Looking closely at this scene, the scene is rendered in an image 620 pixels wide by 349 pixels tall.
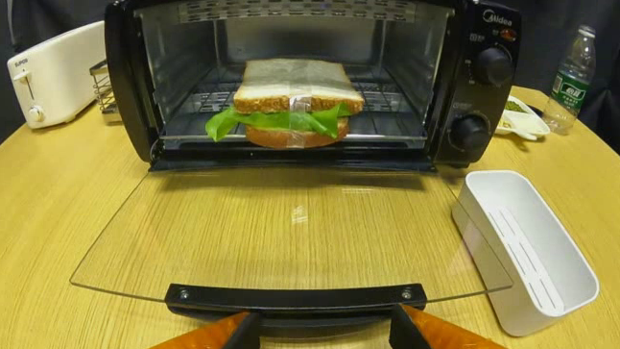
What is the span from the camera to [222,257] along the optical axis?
0.209 metres

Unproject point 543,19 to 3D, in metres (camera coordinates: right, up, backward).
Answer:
(0.557, 0.437, -0.488)

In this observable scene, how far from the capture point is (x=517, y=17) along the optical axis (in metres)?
0.168

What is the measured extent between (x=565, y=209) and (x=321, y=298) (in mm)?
276

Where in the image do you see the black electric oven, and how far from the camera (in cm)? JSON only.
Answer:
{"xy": [311, 73], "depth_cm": 26.2}

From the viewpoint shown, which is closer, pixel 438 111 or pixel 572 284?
pixel 572 284

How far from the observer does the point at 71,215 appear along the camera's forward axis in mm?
231

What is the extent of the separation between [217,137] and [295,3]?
0.160 metres

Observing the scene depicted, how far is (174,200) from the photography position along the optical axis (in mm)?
254

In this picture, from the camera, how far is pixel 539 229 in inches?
7.52

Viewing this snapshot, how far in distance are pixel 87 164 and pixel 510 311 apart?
0.434 metres

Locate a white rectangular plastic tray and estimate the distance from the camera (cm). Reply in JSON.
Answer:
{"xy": [531, 253], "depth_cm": 19.4}

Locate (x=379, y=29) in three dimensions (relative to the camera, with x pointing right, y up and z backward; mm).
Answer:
(93, 229, -373)

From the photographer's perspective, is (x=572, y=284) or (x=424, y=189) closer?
(x=572, y=284)

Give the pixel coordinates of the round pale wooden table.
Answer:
(8,241)

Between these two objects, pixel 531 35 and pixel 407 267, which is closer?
pixel 407 267

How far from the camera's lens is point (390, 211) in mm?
246

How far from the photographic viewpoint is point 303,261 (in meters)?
0.207

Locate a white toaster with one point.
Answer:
(57, 73)

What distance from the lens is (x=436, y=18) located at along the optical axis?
0.208 meters

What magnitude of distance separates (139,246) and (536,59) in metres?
0.875
